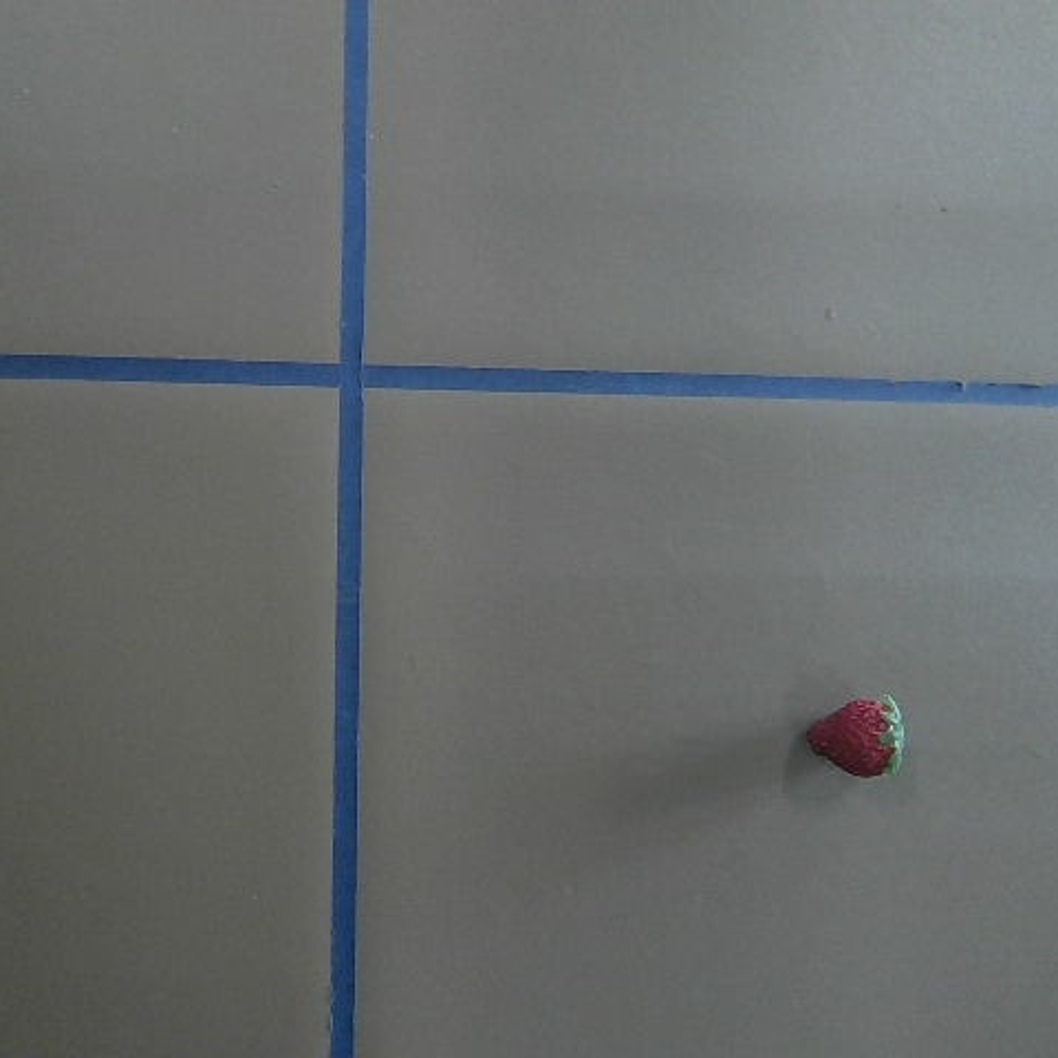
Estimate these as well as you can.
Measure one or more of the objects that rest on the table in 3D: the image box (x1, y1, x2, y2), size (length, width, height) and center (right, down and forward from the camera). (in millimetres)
- red strawberry: [807, 694, 904, 778]; [32, 28, 31]; [134, 85, 431] mm

